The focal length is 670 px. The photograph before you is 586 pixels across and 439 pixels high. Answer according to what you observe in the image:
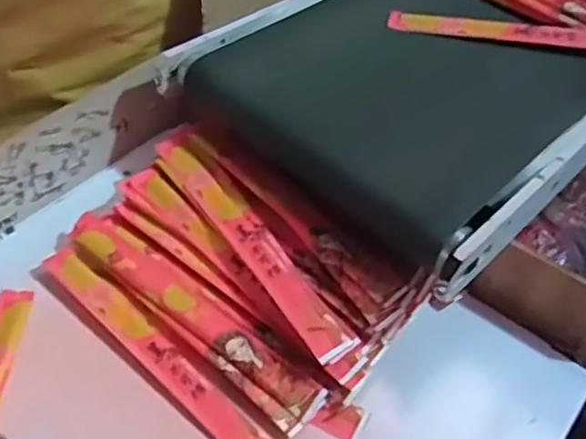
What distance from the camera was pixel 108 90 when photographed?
0.654 m

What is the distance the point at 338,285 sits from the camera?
1.858 ft

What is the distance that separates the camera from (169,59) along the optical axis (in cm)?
64.1

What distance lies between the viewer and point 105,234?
615 millimetres

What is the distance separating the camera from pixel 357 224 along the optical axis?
56.7 centimetres

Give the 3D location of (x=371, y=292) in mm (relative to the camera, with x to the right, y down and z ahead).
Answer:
(64, 59, 552)

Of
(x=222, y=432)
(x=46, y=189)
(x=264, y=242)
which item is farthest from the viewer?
(x=46, y=189)

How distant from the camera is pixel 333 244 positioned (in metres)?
0.572

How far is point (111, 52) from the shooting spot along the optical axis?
67.6 centimetres

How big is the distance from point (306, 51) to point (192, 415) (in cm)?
35.2

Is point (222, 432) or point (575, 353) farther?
point (575, 353)

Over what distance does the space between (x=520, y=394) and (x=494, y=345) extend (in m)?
0.046

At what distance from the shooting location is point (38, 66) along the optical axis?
2.119 ft

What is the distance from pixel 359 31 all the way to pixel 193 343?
1.236 feet

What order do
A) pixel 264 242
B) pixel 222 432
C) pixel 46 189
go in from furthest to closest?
pixel 46 189 → pixel 264 242 → pixel 222 432

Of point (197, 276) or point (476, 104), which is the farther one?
point (476, 104)

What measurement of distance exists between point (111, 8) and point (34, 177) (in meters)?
0.177

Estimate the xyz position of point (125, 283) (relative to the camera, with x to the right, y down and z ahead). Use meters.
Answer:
(-0.147, 0.055, 0.593)

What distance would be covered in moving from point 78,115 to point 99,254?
0.472ft

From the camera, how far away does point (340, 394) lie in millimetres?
529

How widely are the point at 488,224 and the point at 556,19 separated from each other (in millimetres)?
318

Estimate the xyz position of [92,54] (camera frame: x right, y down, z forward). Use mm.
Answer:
(-202, -167, 666)

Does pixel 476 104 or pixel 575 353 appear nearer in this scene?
pixel 575 353
